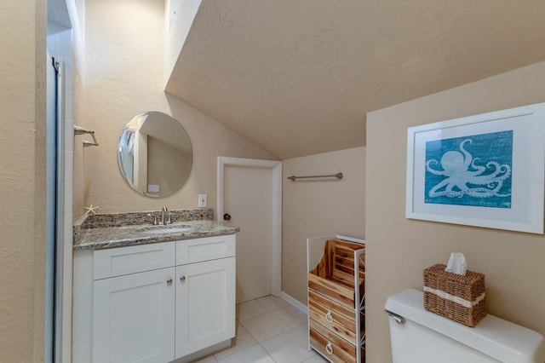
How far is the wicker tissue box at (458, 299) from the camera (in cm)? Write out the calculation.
Opposite edges: (423, 295), (486, 295)
True size ≈ 24.8 cm
Apparent size = 486 - 423 = 63 px
Focal length ≈ 230 px
Distance = focal length * true size / apparent size = 230 * 24.8 / 63 = 90.5 cm
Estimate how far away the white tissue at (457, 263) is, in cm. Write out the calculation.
Opposite edges: (456, 252), (456, 274)
True size ≈ 9.2 cm
Apparent size = 274 - 252 = 22 px
Distance = focal length * true size / apparent size = 230 * 9.2 / 22 = 96.2 cm
